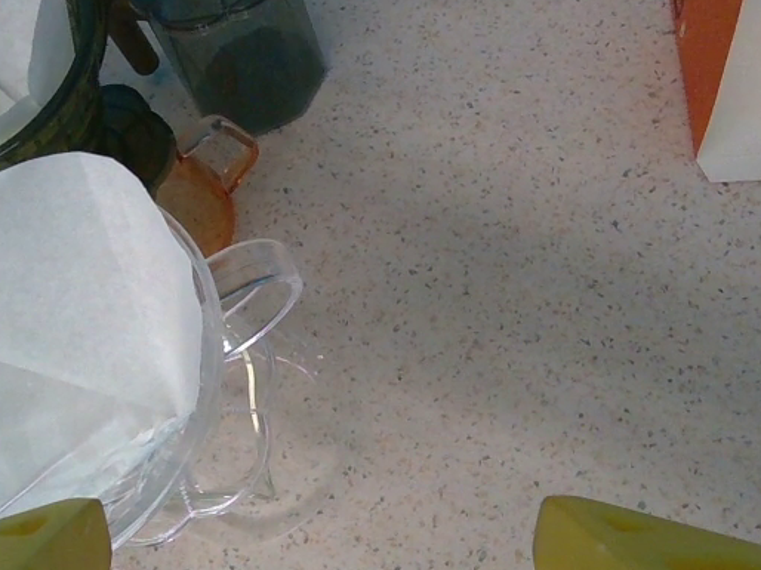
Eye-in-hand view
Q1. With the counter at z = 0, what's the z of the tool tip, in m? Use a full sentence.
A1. To bring its tips level with the counter, the hand must descend 0.213 metres.

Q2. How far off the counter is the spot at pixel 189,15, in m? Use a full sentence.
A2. Measured up from the counter, the spot at pixel 189,15 is at 0.090 metres.

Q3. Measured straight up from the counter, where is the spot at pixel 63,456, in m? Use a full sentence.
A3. Relative to the counter, the height of the spot at pixel 63,456 is 0.155 metres.

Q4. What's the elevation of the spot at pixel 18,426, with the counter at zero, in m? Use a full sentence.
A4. Relative to the counter, the height of the spot at pixel 18,426 is 0.164 metres.

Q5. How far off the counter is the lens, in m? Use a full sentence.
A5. The lens's height over the counter is 0.310 metres.

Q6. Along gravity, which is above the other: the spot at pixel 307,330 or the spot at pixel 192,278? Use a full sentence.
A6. The one that's higher is the spot at pixel 192,278.

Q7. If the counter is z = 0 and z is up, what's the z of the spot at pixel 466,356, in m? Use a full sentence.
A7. Measured up from the counter, the spot at pixel 466,356 is at 0.000 metres.

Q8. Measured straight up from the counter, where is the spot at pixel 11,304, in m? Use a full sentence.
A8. Relative to the counter, the height of the spot at pixel 11,304 is 0.180 metres.

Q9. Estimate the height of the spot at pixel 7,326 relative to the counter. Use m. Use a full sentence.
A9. Measured up from the counter, the spot at pixel 7,326 is at 0.177 metres.

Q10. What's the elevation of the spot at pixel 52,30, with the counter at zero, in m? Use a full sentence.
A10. The spot at pixel 52,30 is 0.157 metres above the counter.

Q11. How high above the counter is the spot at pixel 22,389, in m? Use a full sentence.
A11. The spot at pixel 22,389 is 0.166 metres above the counter.

